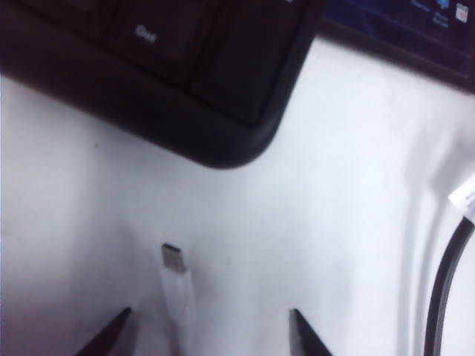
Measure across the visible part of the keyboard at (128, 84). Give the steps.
Physical size: about 6.2 cm
Opposite edges: (24, 84), (294, 84)
Size in pixels = 294 - 24 = 270 px
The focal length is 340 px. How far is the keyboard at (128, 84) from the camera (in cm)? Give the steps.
Distance from the camera = focal length * physical size / size in pixels = 340 * 6.2 / 270 = 7.8 cm
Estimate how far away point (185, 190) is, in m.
0.113
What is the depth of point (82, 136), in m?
0.099
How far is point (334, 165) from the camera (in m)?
0.140
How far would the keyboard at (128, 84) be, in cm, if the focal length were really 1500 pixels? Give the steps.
Distance from the camera = focal length * physical size / size in pixels = 1500 * 6.2 / 270 = 34.4 cm
